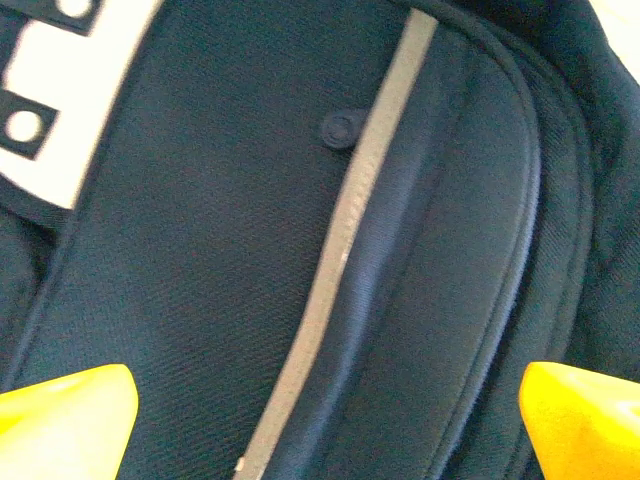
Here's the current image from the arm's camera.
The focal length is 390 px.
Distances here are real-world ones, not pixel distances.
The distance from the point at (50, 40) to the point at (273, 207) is 0.132 meters.
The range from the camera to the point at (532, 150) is 0.124 meters.
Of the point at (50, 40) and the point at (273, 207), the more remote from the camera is the point at (50, 40).
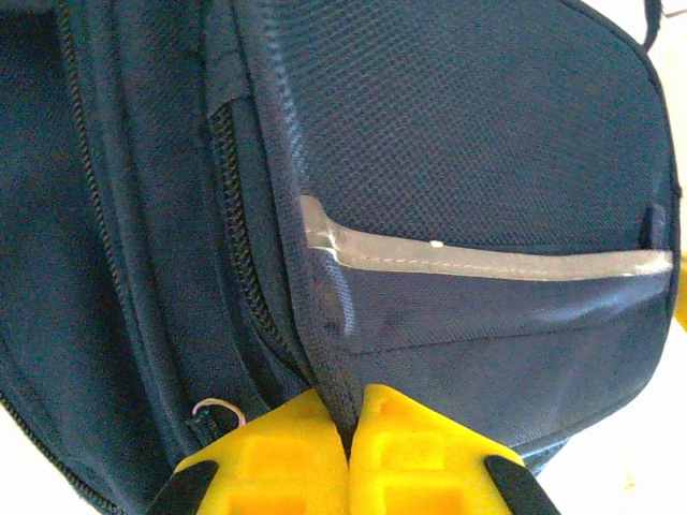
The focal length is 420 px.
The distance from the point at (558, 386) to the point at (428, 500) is 0.131 meters.
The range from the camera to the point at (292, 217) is 0.083 meters.
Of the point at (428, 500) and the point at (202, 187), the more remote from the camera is the point at (202, 187).
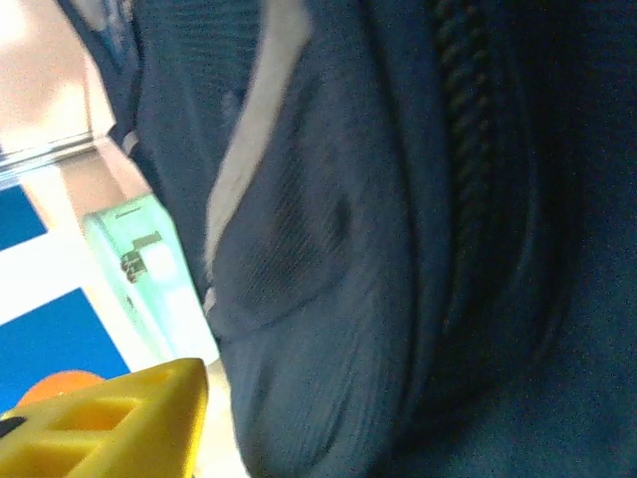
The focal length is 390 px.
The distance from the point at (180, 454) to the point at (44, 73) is 0.643 meters.
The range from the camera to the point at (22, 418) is 0.064 meters.
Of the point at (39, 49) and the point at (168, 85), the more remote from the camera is the point at (39, 49).
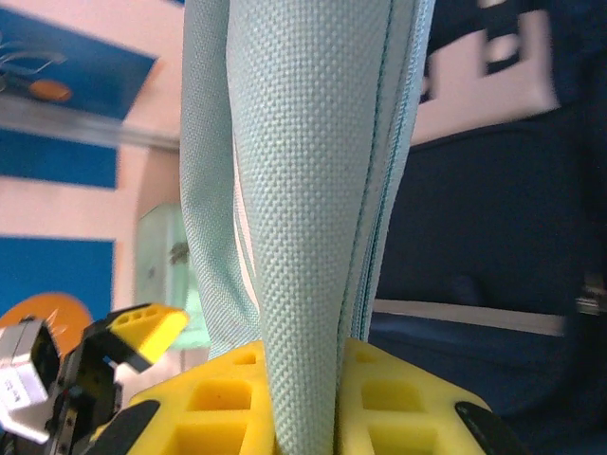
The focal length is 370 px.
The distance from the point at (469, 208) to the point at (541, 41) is 0.092 meters.
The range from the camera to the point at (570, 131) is 0.178 meters.
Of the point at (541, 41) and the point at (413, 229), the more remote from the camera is the point at (413, 229).
